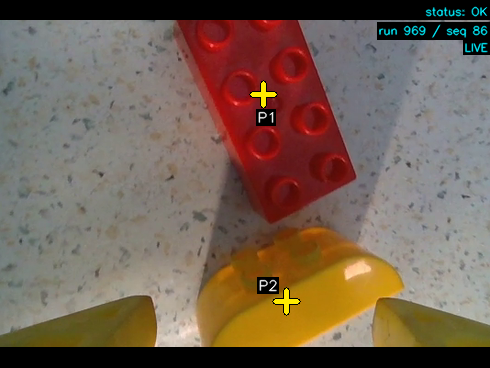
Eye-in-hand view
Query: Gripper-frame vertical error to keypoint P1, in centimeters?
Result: up: 5.0 centimeters
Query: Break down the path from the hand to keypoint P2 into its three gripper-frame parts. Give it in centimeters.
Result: right: 0.6 centimeters, then up: 0.0 centimeters, then forward: 0.5 centimeters
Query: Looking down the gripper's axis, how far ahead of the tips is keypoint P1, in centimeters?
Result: about 3.2 centimeters
